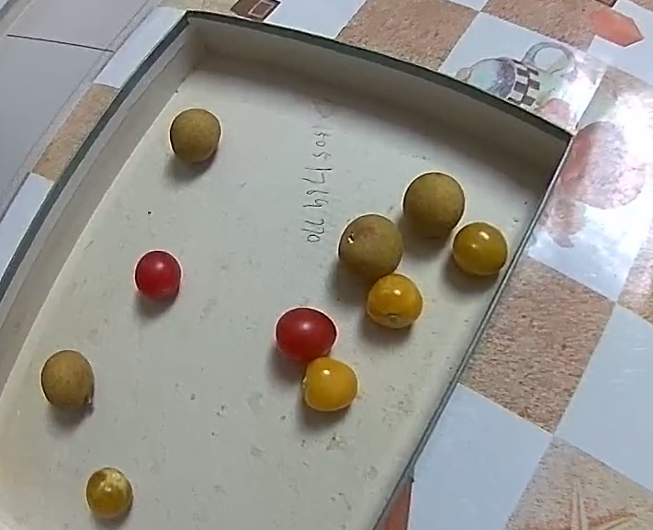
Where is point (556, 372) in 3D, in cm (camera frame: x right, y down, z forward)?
(9.7, 4.2, 22.1)

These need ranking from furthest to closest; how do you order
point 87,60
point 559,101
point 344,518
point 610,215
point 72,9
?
1. point 72,9
2. point 87,60
3. point 559,101
4. point 610,215
5. point 344,518

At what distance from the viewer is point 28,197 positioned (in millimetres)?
302

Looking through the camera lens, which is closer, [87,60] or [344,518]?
[344,518]

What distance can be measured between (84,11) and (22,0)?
261 millimetres

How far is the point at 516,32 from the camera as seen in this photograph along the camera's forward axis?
0.29 metres

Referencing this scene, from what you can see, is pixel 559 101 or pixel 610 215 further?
pixel 559 101

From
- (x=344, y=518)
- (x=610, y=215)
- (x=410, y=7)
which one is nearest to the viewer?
(x=344, y=518)

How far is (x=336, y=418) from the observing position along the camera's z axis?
22.7 cm

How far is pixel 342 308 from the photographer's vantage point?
243 mm

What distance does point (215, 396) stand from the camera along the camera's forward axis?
238mm

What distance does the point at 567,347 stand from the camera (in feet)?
0.73

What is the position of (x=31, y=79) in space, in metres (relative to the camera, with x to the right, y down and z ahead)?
(-0.693, -0.487, 1.181)

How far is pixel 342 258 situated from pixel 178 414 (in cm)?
9.9

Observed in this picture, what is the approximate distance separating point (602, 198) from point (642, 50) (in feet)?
0.36

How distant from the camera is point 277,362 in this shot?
23.9 cm

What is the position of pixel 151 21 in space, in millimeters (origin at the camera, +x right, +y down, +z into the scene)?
(-112, -164, 332)

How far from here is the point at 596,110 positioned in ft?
0.86

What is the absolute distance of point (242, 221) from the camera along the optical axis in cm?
26.6

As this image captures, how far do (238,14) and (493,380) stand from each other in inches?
10.16

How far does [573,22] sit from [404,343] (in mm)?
216

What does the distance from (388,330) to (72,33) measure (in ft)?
4.32
